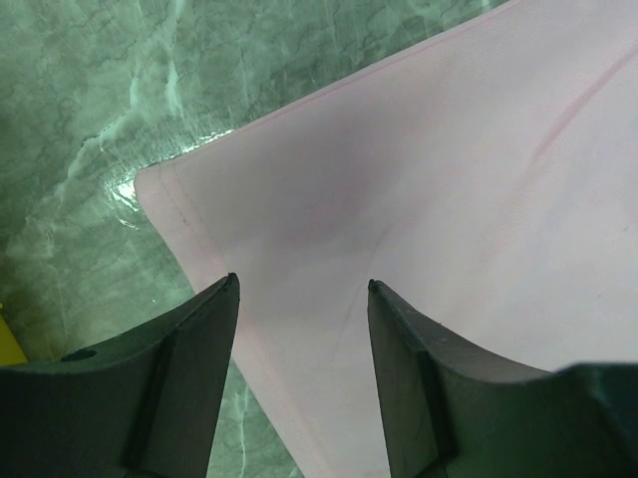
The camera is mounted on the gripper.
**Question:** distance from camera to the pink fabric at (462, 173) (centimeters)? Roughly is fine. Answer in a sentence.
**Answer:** The picture puts the pink fabric at a depth of 19 centimetres.

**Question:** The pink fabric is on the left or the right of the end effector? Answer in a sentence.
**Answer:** Aligning the TCP with the pink fabric requires a shift to the right.

